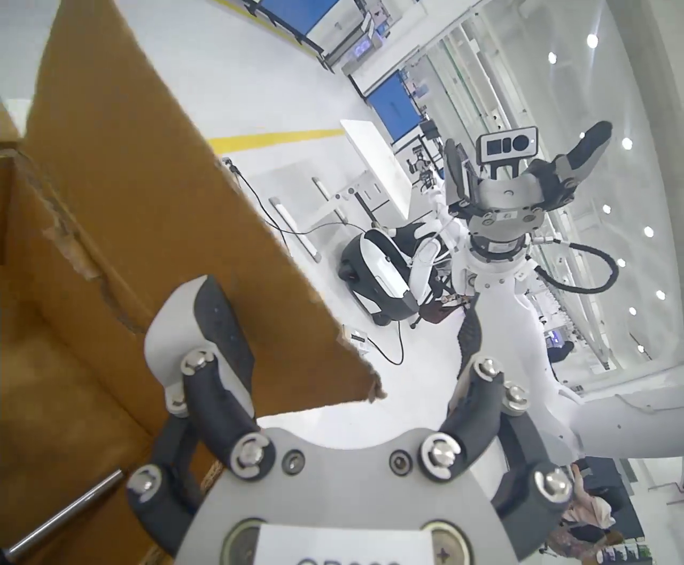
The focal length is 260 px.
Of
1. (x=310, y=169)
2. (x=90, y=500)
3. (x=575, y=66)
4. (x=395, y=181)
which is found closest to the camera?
(x=90, y=500)

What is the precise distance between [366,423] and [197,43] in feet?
8.920

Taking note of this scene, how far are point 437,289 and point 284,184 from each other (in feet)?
5.253

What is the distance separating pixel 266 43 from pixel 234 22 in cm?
49.0

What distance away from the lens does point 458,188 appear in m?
0.233

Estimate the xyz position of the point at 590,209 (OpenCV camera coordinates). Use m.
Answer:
(5.323, -1.623, 5.293)

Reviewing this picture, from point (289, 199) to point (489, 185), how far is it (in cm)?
164.1

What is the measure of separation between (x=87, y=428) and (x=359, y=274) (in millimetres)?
1574

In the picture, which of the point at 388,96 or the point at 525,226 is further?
the point at 388,96

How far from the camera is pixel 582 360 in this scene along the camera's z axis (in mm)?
6095

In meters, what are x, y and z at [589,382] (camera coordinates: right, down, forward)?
(6.085, 2.520, 6.043)

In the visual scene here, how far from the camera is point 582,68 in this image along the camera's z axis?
5019 millimetres

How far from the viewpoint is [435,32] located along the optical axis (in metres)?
4.775

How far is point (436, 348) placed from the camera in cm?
280.4

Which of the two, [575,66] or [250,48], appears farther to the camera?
[575,66]

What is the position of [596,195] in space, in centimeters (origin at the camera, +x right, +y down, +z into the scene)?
(533.5, -188.4, 512.3)

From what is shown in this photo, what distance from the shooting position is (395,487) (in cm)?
5.6

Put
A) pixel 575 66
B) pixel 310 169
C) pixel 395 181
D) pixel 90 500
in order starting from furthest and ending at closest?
pixel 575 66 → pixel 310 169 → pixel 395 181 → pixel 90 500

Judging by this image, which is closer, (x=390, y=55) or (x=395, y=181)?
(x=395, y=181)

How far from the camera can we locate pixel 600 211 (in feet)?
17.094

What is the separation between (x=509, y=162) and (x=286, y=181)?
173.3 cm

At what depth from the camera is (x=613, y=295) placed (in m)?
5.479

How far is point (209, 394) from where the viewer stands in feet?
0.234
